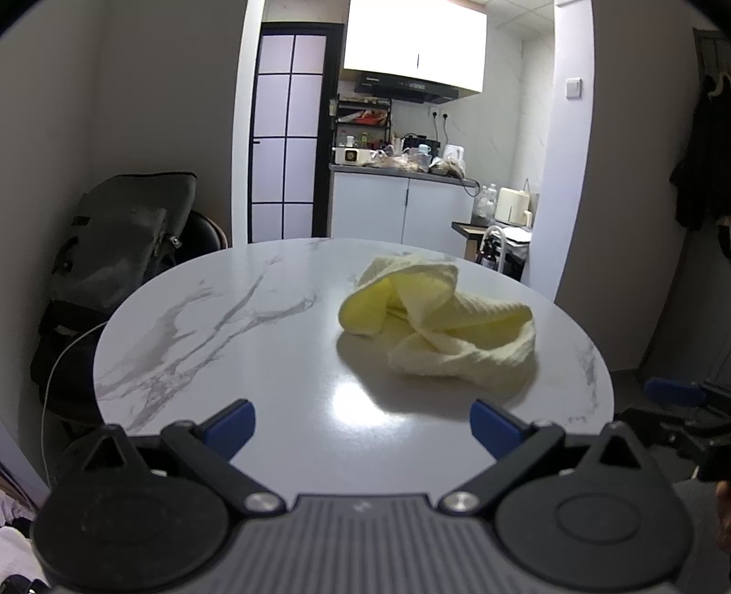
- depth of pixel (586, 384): 27 centimeters
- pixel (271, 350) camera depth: 28 centimeters
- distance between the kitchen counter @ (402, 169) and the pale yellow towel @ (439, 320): 200 centimeters
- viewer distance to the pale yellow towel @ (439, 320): 29 centimeters
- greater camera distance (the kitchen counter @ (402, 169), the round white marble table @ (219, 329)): The kitchen counter
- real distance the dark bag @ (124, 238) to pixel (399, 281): 70 centimeters
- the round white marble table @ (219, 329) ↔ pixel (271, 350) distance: 6 centimeters
